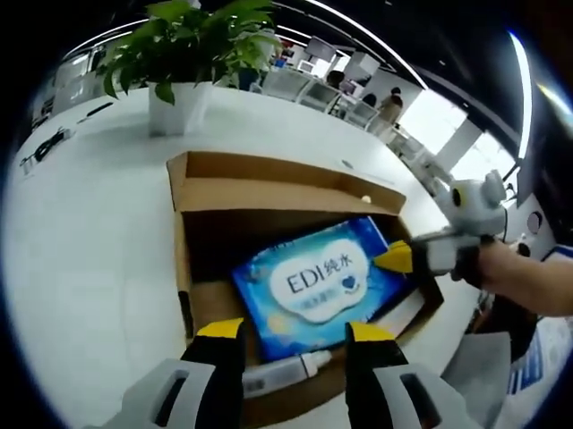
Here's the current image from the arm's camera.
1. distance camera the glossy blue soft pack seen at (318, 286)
Around 7.1 inches.
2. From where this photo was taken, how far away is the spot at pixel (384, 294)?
It's 7.5 inches away.
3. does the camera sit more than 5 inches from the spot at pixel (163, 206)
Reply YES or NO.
YES
